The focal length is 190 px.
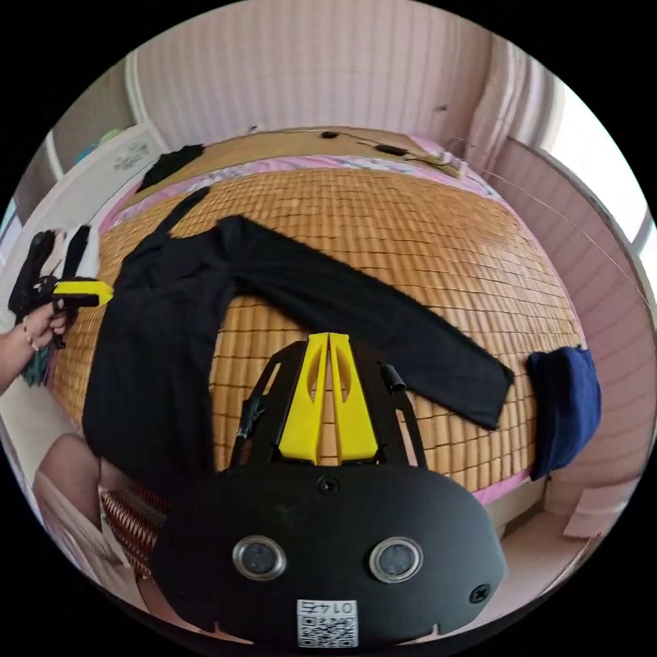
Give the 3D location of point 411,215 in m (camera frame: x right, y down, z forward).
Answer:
(0.222, -0.316, 0.424)

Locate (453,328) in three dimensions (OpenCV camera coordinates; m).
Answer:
(0.215, -0.011, 0.288)

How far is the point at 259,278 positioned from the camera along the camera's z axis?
32.4 centimetres

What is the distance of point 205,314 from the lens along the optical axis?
293mm

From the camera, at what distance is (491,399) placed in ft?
0.783

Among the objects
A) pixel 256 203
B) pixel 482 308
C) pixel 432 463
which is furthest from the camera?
pixel 256 203

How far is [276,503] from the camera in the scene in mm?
39

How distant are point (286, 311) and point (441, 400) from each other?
27.4 centimetres

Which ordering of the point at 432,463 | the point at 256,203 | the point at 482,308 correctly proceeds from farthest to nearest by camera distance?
the point at 256,203
the point at 482,308
the point at 432,463

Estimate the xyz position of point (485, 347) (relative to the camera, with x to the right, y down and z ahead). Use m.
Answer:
(0.283, 0.022, 0.276)

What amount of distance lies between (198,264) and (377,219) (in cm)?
42.6

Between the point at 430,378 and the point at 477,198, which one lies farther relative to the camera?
the point at 477,198

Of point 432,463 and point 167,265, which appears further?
point 167,265

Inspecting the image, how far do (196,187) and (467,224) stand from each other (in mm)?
1036

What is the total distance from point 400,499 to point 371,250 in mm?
397

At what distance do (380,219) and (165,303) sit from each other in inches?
20.18

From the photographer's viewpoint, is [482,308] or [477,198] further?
[477,198]

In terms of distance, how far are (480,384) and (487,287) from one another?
0.229 meters

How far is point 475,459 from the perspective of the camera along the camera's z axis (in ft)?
0.671

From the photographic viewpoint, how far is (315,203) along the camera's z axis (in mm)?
438

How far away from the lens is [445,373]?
10.19 inches

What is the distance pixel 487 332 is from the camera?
0.946 ft

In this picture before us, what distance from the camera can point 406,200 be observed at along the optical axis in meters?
0.462
